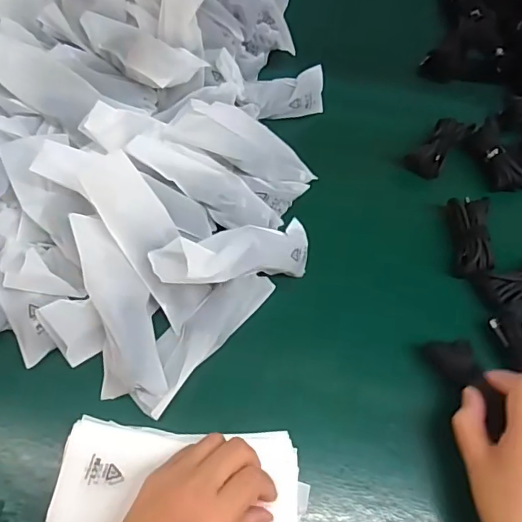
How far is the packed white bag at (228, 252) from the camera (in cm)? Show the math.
Edges: (149, 260), (307, 248)
True size ≈ 13.0 cm
Size in the image = √((307 − 149)² + (260 − 248)²) = 158 px
Focal length ≈ 500 px
Distance = focal length × true size / size in the image = 500 × 13.0 / 158 = 41.1 cm
